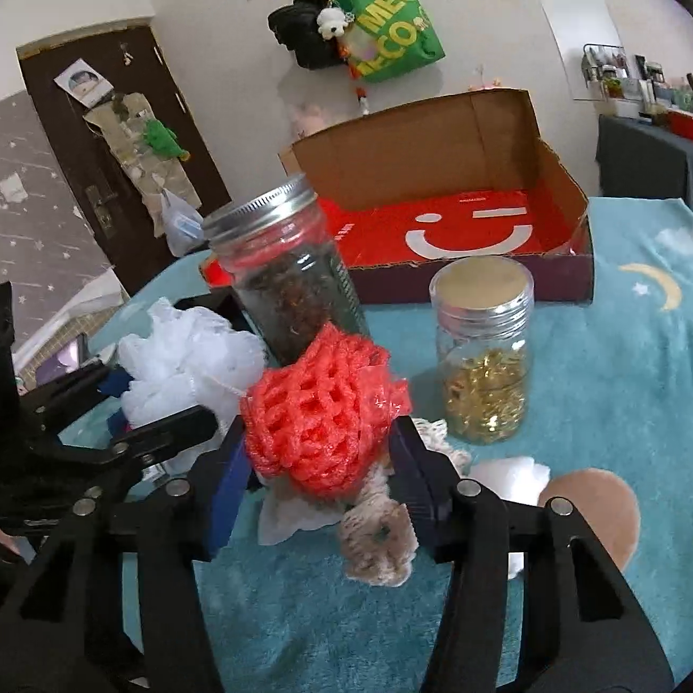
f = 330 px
<question>With fake shallow focus locked on the nearest part of the scene, which of the phone or the red pouf would look softer?
1: the red pouf
2: the phone</question>
<answer>2</answer>
<question>To place a cup beside the phone on the side away from the red pouf, should it go left or right of the phone in the image?
1: right
2: left</question>
<answer>2</answer>
<question>Looking at this photo, which side of the red pouf holds the phone, right or left?
1: left
2: right</question>
<answer>1</answer>
<question>Would it be a mistake to say the phone is farther from the camera than the red pouf?
1: no
2: yes</question>
<answer>1</answer>
